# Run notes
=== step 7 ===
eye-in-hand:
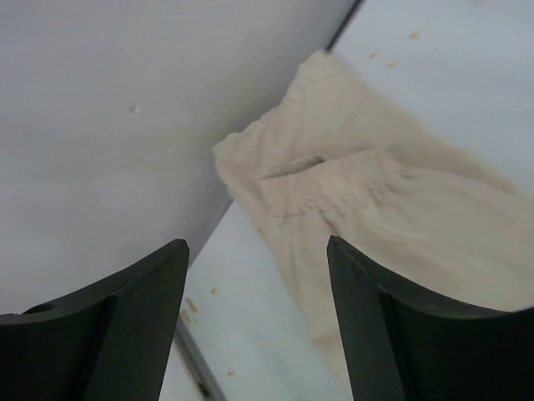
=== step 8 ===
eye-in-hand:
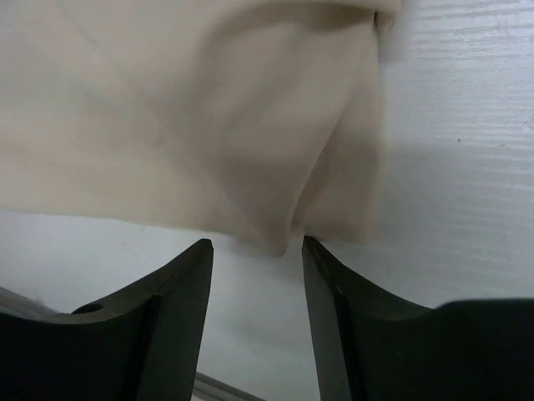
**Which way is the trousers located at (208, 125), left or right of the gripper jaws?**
Left.

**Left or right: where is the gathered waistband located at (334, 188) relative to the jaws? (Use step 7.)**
Right.

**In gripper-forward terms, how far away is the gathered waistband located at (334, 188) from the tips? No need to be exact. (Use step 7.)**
13 centimetres.

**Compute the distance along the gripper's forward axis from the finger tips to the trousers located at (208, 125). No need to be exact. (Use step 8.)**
5 centimetres.

